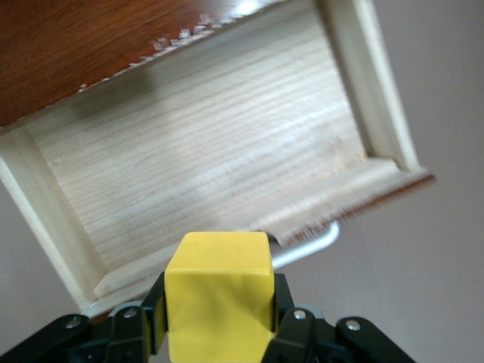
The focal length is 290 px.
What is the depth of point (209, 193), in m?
0.301
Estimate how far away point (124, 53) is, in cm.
22.2
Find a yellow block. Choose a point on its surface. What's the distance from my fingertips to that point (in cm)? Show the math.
Where the fingertips would meet: at (224, 289), depth ≈ 16.4 cm
Yellow block: at (219, 274), depth ≈ 12.8 cm
Forward = object depth - fingertip depth = 12.8 - 16.4 = -3.6 cm
Right of the fingertips ≈ 0.0 cm
Down from the fingertips ≈ -2.0 cm
Distance = √(forward² + right² + down²) = √((-3.6)² + 0.0² + (-2.0)²) = 4.1 cm
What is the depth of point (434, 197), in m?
0.419
